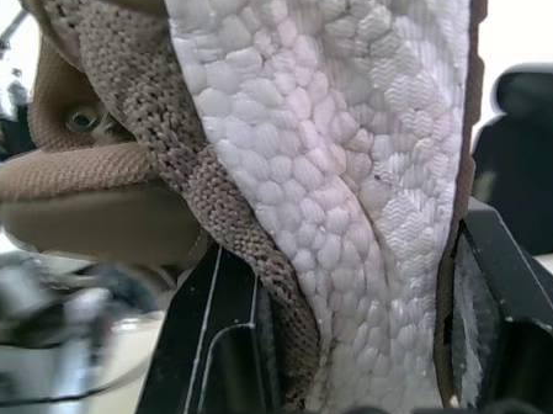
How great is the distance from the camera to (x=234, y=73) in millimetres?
61

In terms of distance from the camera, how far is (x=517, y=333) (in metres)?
0.062

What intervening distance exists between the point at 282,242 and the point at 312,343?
19 millimetres

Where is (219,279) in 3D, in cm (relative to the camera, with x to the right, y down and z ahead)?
(-0.8, 1.0, 7.1)

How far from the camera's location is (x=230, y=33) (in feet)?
0.198

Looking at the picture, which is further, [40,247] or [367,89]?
[40,247]

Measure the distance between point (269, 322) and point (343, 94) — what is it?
0.112ft

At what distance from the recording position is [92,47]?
0.216 ft

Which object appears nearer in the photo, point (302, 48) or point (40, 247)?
point (302, 48)

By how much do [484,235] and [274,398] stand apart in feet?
0.136

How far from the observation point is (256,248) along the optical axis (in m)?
0.070

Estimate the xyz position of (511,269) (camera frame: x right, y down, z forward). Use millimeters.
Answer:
(35, 9, 69)

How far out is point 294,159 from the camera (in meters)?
0.065

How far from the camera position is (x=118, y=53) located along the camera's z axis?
65mm

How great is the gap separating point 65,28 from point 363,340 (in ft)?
0.212

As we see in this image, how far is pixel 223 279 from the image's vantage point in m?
0.071

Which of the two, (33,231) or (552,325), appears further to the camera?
(33,231)

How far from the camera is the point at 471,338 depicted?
2.84 inches

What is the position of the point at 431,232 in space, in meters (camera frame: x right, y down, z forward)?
(0.024, 0.004, 0.074)
